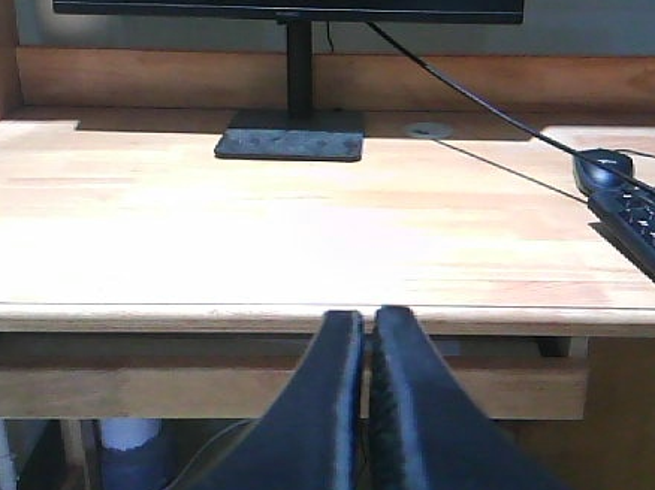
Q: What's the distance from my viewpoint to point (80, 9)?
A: Roughly 831 millimetres.
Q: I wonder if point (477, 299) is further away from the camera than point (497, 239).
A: no
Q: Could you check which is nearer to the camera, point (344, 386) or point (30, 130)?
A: Point (344, 386) is nearer.
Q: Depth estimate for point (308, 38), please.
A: Depth: 918 millimetres.
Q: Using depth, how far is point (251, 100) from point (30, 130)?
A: Somewhere around 279 millimetres.
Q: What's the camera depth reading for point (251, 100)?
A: 1019 millimetres from the camera.
